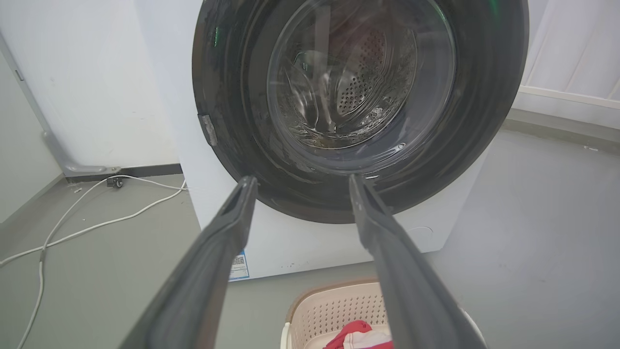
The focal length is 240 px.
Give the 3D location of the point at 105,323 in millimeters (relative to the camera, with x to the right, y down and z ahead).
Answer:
(-502, 383, 552)

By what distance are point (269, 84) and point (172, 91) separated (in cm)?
14.2

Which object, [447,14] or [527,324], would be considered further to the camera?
[527,324]

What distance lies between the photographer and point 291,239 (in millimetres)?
563

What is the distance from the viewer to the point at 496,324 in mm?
530

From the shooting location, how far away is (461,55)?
37.3 centimetres

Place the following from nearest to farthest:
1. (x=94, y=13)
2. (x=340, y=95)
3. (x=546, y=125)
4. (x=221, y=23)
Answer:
(x=221, y=23)
(x=340, y=95)
(x=94, y=13)
(x=546, y=125)

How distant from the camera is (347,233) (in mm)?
584

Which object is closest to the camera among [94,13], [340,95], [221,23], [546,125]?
[221,23]

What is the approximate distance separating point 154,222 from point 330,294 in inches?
28.33

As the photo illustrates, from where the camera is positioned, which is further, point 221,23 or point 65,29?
point 65,29

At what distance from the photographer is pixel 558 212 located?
852mm

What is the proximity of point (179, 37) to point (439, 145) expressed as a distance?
462 millimetres

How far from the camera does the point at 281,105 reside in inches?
16.09

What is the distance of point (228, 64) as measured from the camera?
1.062 ft

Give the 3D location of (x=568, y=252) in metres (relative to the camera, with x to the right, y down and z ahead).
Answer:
(0.807, 0.269, 0.700)

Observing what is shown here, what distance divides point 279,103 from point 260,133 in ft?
0.202

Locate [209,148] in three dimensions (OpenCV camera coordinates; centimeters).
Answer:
(-17.0, -3.1, 40.3)

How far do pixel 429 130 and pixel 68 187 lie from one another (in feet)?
4.798

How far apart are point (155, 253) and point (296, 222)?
1.702 ft

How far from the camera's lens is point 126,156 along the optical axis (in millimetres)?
1064

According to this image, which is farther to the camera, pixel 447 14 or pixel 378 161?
pixel 378 161

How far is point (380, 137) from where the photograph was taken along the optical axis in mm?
487
